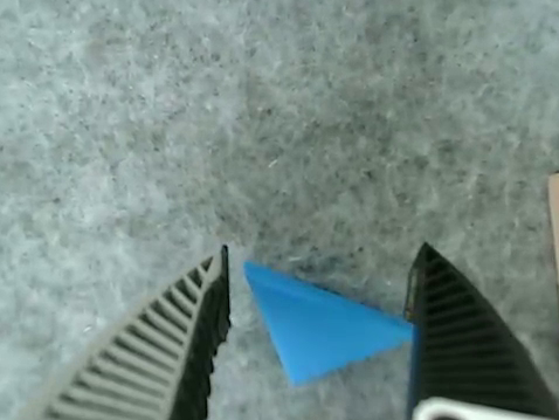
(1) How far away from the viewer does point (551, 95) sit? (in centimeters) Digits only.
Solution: 13.8
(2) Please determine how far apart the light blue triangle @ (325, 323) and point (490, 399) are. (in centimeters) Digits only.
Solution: 5.1
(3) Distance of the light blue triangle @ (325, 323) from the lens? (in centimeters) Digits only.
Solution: 13.2
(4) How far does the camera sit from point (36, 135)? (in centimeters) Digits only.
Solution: 13.2
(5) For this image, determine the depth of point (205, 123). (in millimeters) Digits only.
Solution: 133
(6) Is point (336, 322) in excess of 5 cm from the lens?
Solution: Yes.
